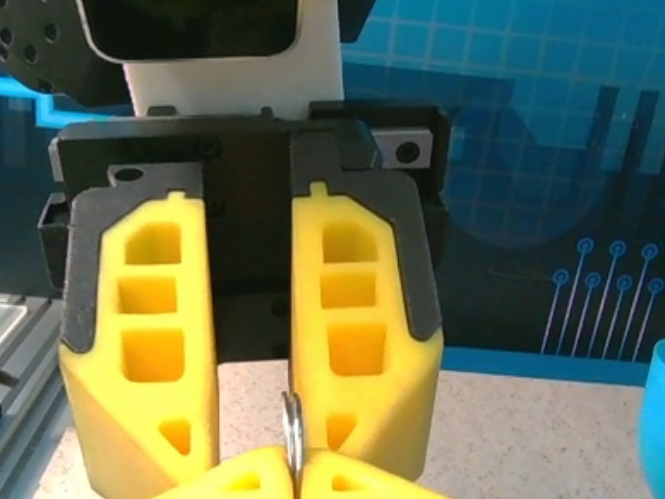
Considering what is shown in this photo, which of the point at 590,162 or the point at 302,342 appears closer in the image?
the point at 302,342

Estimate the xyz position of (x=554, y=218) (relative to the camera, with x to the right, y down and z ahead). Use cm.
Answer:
(23.9, -3.4, 74.1)

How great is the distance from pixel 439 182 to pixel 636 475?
509 mm

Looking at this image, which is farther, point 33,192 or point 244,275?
point 33,192

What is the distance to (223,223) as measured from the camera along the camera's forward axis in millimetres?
161

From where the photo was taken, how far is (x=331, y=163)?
0.147 m

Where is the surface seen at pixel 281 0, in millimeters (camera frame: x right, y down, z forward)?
(-10, -48, 129)

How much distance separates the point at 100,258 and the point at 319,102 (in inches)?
2.89

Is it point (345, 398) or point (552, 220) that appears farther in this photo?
point (552, 220)

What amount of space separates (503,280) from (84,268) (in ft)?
2.235

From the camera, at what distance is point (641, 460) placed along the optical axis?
431 millimetres

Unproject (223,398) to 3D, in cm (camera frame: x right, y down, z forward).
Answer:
(-9.8, 13.4, 60.2)

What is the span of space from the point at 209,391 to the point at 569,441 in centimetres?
57.6

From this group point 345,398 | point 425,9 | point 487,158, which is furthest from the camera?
point 487,158

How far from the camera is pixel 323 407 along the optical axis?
10.9 centimetres

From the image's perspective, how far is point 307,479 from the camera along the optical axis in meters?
0.081

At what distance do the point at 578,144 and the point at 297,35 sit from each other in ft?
2.090

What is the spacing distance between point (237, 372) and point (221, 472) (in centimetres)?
57.7

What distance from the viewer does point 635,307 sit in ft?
2.583

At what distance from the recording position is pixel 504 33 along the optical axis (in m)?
0.670

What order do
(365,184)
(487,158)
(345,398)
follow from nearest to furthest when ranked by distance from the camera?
(345,398)
(365,184)
(487,158)

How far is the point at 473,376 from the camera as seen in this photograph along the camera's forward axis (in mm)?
706

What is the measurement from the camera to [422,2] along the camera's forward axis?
654 millimetres
